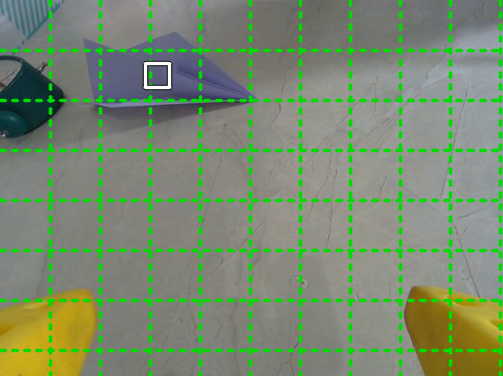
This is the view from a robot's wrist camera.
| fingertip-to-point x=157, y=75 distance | 27.7 centimetres. |
